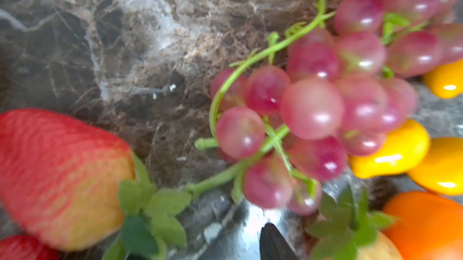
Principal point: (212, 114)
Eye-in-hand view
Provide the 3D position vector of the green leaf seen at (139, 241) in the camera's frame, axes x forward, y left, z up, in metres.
0.071, 0.024, -0.039
